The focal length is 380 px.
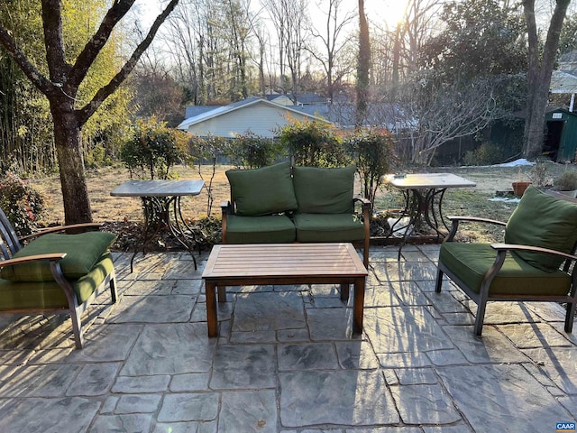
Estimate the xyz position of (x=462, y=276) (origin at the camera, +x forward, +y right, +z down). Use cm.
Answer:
(255, 118, 41)

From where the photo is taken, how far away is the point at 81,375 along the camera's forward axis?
2043 mm

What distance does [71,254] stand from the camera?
233 cm

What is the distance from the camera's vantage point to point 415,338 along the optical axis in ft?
7.85

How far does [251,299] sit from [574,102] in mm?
16996

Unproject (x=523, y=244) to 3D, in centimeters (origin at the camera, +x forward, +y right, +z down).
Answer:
(256, 160, 19)

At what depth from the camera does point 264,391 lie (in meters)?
1.93

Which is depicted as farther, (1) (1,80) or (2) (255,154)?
(1) (1,80)

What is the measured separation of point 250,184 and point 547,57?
11.1 m

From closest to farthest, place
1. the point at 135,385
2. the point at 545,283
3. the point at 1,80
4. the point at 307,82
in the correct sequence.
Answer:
the point at 135,385 < the point at 545,283 < the point at 1,80 < the point at 307,82

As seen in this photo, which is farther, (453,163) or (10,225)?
(453,163)

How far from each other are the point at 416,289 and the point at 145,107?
19.3m

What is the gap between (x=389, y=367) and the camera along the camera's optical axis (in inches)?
83.4

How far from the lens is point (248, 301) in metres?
2.89

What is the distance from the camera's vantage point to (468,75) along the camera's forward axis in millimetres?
11766

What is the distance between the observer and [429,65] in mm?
12422

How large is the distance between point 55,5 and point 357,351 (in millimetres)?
3823

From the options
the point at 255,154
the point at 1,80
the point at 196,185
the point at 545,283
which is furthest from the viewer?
the point at 1,80

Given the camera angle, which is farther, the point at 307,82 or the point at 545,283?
the point at 307,82

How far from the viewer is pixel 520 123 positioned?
39.1ft

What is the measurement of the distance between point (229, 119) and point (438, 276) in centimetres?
1361

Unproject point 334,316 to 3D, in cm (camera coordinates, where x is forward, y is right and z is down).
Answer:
(267, 32, 71)

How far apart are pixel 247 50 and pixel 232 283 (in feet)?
71.7
